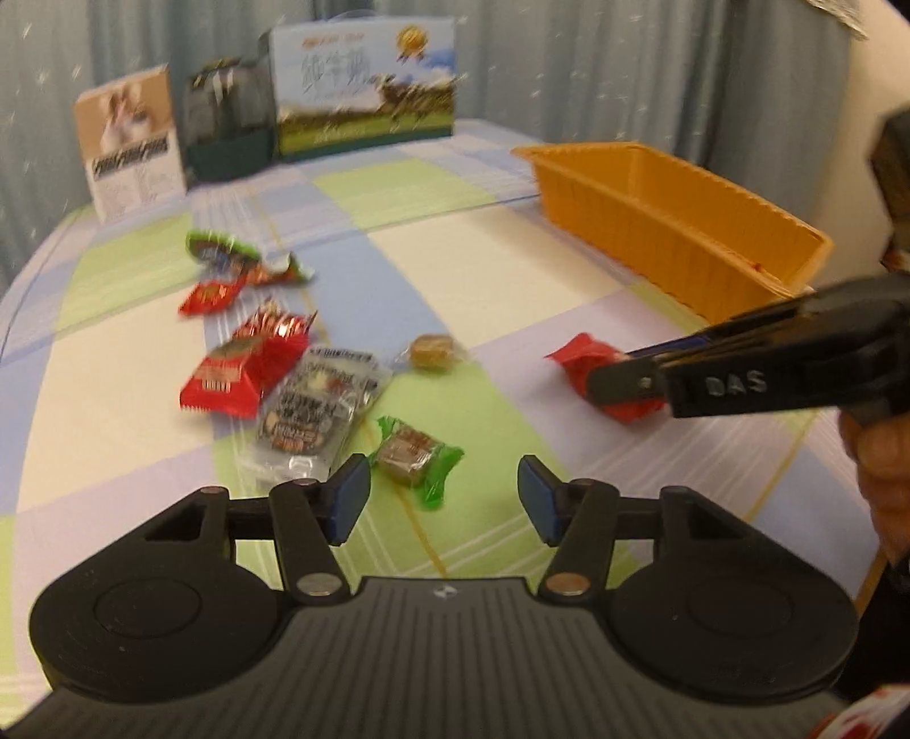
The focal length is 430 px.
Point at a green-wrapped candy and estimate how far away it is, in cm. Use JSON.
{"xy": [412, 453], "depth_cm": 17.6}
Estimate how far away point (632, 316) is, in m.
0.276
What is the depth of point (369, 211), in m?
0.389
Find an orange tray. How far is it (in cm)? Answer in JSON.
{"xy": [654, 227], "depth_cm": 26.6}
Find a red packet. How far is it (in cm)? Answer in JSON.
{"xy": [234, 375], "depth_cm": 18.4}
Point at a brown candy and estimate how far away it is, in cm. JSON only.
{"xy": [429, 350], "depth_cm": 22.4}
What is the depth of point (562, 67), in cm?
86.7
